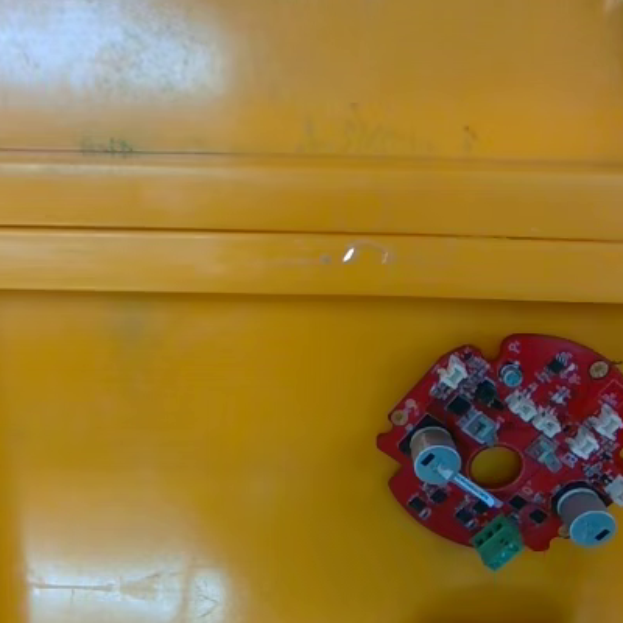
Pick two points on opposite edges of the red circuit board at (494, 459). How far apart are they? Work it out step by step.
True span ≈ 8.9 cm
Opposite edges: (427, 527), (599, 355)
Span in pixels = √((599 − 427)² + (527 − 355)²) = 243 px
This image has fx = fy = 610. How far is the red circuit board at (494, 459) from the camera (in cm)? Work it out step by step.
Distance from the camera = focal length × true span / span in pixels = 610 × 8.9 / 243 = 22.3 cm
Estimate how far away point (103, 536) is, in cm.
25.0
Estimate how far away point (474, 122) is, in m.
0.197
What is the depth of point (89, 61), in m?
0.194
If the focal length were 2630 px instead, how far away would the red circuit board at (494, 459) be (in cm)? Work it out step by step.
Distance from the camera = focal length × true span / span in pixels = 2630 × 8.9 / 243 = 96.3 cm
